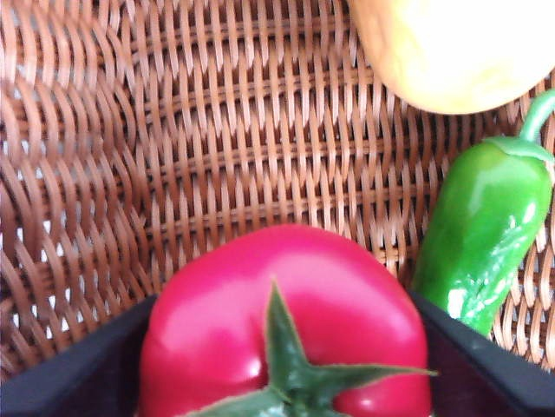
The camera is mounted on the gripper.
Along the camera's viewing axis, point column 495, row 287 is 12.9 centimeters out.
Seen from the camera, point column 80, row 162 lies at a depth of 13.0 centimeters.
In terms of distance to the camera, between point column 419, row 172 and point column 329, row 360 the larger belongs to point column 419, row 172.
